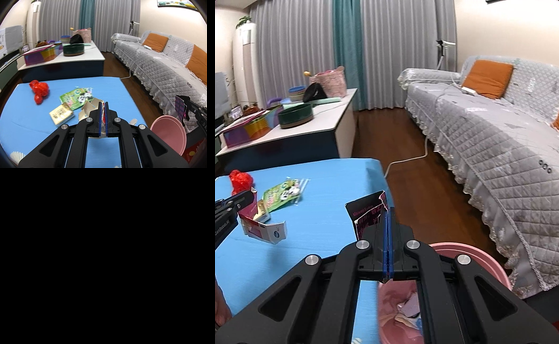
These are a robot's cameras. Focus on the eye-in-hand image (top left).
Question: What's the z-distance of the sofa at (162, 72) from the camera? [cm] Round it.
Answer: 55 centimetres

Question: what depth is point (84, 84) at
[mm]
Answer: 379 millimetres

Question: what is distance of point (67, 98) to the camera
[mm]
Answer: 284 millimetres

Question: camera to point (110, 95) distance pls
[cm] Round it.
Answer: 33 centimetres

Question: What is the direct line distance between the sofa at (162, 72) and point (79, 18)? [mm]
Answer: 2139 millimetres

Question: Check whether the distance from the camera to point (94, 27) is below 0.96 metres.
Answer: No

